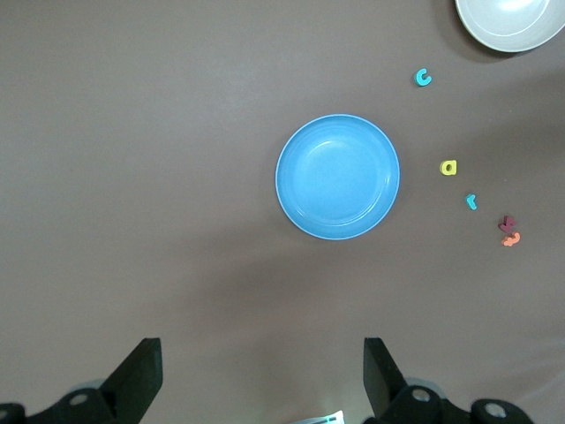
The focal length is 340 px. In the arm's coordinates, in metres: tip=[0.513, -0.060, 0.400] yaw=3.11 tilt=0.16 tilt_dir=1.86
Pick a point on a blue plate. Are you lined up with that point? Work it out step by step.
Blue plate: pixel (338, 168)
Going straight down, the gripper lands at: (266, 196)
Error right in the image ≈ 0.118 m
Error up in the image ≈ 0.042 m
Image right, in the arm's axes = (cos(yaw), sin(yaw)) = (cos(3.11), sin(3.11)) = (-1.000, 0.032)
Image up, in the arm's axes = (-sin(yaw), cos(yaw)) = (-0.032, -1.000)
Move = error right × image right + error up × image up = 0.118 × (-1.000, 0.032) + 0.042 × (-0.032, -1.000) = (-0.119, -0.038) m
New position = tip + move = (0.513, -0.060) + (-0.119, -0.038) = (0.394, -0.098) m
Length of the move = √((-0.119)² + (-0.038)²) = 0.125 m
Lined up (within 0.02 m)? 0.125 ≥ 0.02, so no
